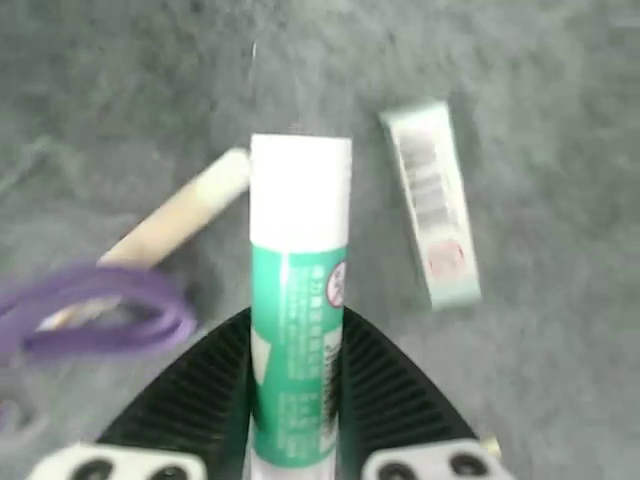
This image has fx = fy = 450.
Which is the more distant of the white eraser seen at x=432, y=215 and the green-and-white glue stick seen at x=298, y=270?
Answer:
Of the white eraser seen at x=432, y=215 and the green-and-white glue stick seen at x=298, y=270, the one with the larger depth is the white eraser.
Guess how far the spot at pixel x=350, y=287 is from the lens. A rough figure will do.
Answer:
From where the picture was taken, the spot at pixel x=350, y=287 is about 15 cm away.
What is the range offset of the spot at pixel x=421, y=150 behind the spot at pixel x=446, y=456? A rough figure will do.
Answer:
The spot at pixel x=421, y=150 is farther from the camera than the spot at pixel x=446, y=456 by 5 cm.
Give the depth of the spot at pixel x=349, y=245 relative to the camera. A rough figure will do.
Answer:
The estimated depth of the spot at pixel x=349, y=245 from the camera is 15 cm.
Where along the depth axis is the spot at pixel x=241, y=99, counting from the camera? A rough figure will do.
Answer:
The distance between the lens and the spot at pixel x=241, y=99 is 13 cm.
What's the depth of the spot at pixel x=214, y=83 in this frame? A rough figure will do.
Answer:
From the viewpoint of this photo, the spot at pixel x=214, y=83 is 13 cm away.
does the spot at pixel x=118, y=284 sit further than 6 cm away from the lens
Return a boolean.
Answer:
true
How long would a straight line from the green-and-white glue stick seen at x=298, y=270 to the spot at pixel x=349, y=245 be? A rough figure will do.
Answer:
A string stretched from the green-and-white glue stick seen at x=298, y=270 to the spot at pixel x=349, y=245 would measure 5 cm.
